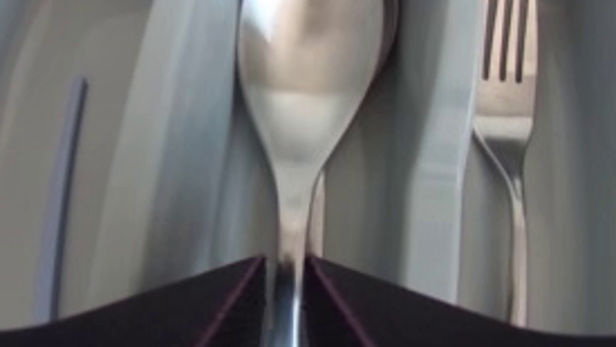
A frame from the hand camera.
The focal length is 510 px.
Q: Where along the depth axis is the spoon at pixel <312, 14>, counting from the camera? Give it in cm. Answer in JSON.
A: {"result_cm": 12.6}
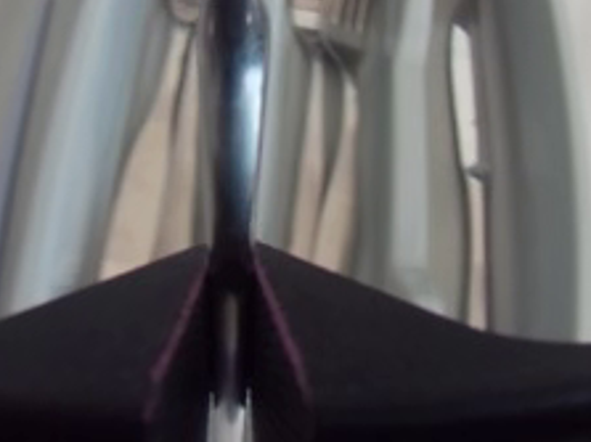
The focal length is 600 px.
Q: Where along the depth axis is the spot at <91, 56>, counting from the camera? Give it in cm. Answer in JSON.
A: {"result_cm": 20.2}
